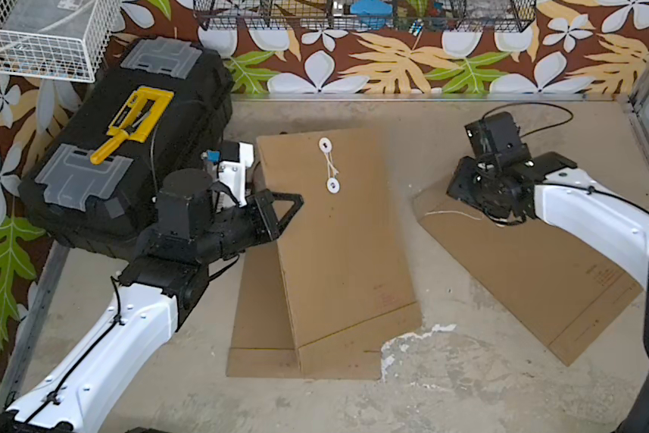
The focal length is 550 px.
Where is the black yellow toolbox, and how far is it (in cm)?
(118, 182), 86.6 cm
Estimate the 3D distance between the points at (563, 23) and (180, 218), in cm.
85.6
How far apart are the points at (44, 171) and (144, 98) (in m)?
0.203
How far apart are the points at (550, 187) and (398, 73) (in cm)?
62.9
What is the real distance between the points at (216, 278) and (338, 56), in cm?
60.5
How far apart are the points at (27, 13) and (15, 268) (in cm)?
41.7
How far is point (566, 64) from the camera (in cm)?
120.3
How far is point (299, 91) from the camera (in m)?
1.268
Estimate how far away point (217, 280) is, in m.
0.734
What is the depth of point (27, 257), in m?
0.963
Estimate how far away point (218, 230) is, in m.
0.693
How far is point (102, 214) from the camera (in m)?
0.846
